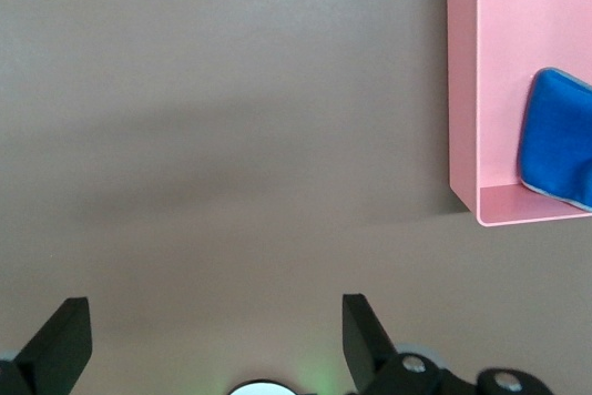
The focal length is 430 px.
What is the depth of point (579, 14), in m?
0.554
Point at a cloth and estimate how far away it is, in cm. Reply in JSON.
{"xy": [559, 140], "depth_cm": 55.8}
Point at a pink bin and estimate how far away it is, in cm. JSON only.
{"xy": [466, 90], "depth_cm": 52.0}
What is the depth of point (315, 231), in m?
0.643
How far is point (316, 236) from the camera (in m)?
0.645
